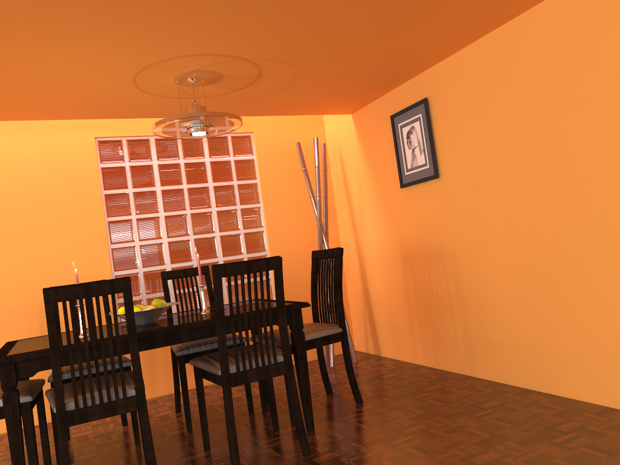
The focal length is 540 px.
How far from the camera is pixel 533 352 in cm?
253

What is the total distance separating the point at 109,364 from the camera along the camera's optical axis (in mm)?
2531

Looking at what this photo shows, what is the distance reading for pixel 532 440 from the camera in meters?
1.98

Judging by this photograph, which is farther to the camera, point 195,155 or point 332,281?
point 195,155

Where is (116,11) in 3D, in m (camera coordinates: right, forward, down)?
(-0.67, 1.86, -0.76)

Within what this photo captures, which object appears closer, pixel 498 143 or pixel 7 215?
pixel 498 143

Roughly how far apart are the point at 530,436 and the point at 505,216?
1.03 m

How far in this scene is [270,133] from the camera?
3.97m

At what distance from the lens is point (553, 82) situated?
2.27m

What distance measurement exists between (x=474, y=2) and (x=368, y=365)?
7.51 ft

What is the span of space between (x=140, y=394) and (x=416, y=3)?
71.5 inches

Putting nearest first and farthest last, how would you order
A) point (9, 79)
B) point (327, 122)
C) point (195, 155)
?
point (9, 79) → point (195, 155) → point (327, 122)

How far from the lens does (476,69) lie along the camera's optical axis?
8.74 ft

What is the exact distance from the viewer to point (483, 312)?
281 cm

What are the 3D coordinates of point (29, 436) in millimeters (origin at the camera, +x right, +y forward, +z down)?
(-1077, 2066, 786)

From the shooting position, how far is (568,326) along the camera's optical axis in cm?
234

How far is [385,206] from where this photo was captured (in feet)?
11.6

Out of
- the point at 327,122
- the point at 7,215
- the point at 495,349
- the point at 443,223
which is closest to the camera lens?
the point at 495,349

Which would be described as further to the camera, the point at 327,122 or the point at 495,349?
the point at 327,122

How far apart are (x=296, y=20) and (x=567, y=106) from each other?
46.0 inches

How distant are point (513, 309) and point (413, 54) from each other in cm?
136

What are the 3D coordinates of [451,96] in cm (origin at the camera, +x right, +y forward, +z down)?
(75, 285, -72)

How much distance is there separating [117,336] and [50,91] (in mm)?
1334
